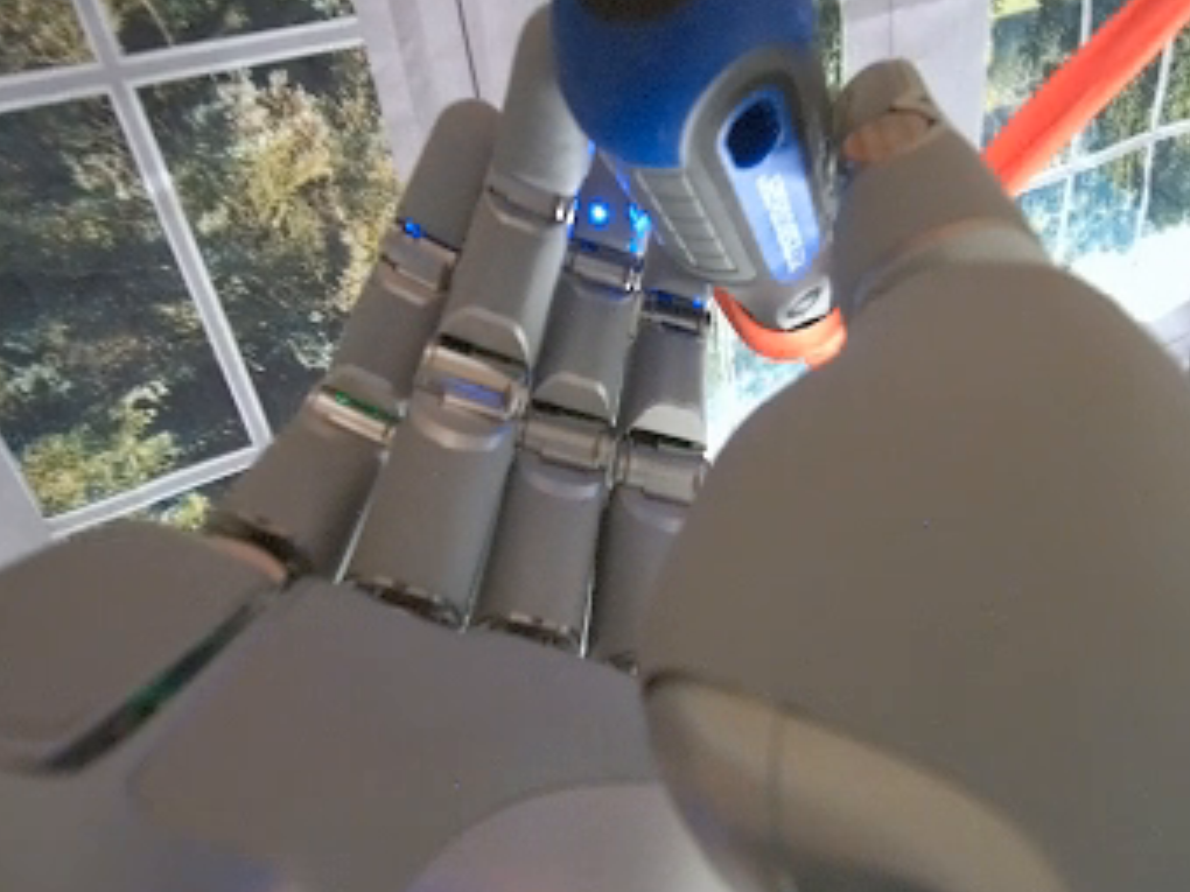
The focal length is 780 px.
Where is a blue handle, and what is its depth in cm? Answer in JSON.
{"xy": [691, 85], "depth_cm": 8.6}
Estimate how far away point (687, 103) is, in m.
0.087
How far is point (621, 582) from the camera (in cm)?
11.5
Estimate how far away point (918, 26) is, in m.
0.594
